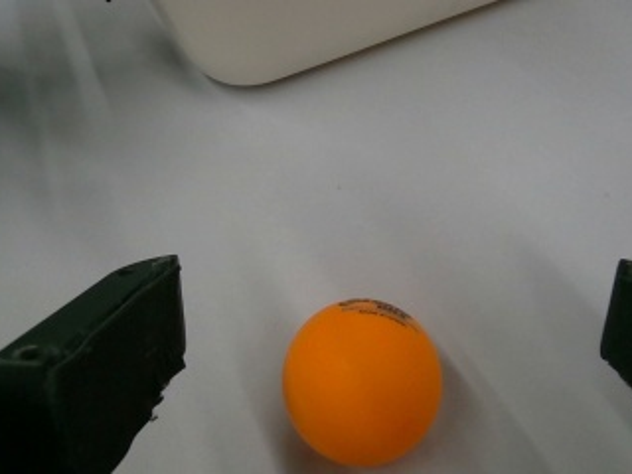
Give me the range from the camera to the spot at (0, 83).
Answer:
About 237 millimeters
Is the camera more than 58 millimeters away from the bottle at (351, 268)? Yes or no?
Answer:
Not in frame
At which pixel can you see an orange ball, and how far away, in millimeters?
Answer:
(362, 386), 92 millimeters
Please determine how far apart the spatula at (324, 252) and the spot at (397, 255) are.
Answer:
Not in this picture
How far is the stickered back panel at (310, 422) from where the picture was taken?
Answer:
Not visible
